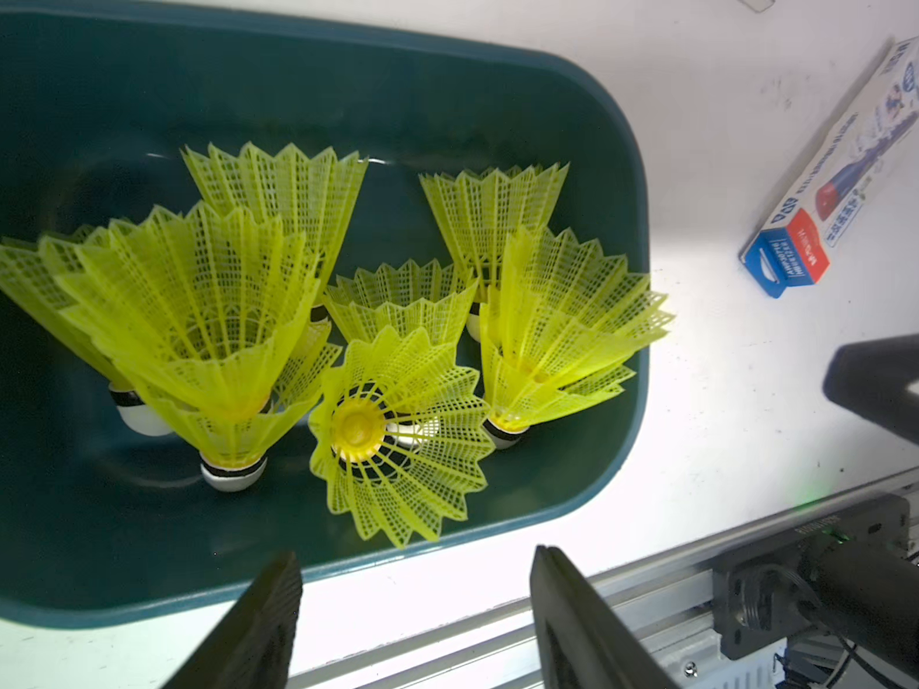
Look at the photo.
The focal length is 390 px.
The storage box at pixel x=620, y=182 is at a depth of 15.7 centimetres.
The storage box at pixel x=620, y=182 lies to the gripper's right.
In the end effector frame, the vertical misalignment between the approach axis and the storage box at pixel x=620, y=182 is 7.1 centimetres up.
